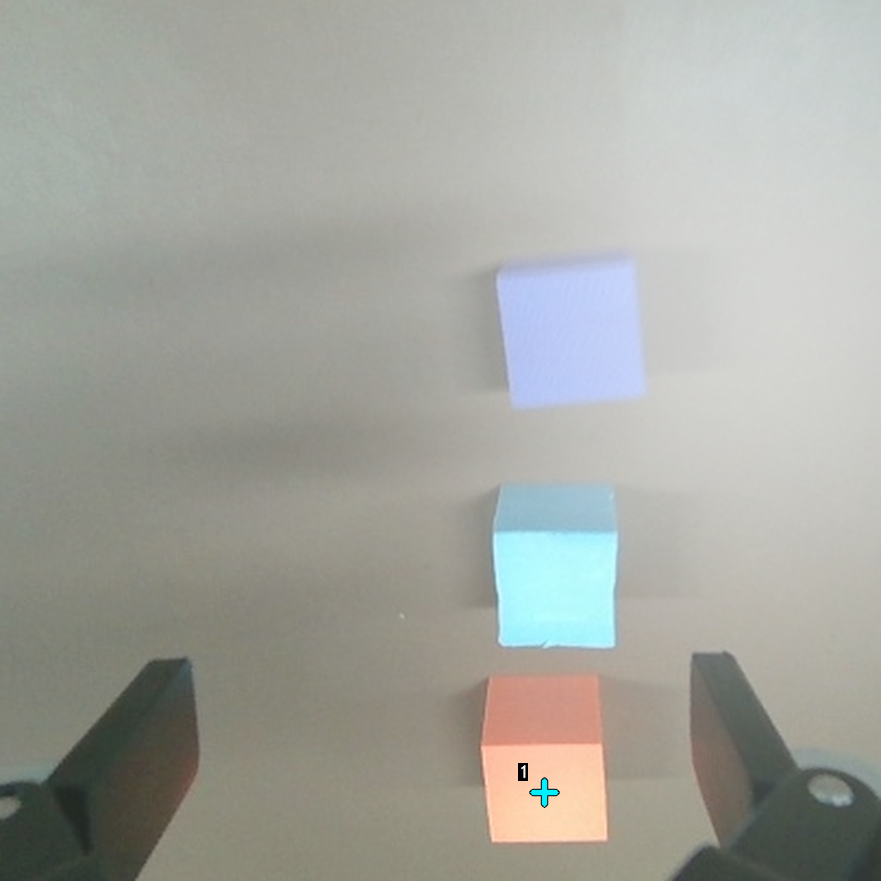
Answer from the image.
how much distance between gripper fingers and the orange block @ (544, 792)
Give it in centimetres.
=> around 31.6 cm
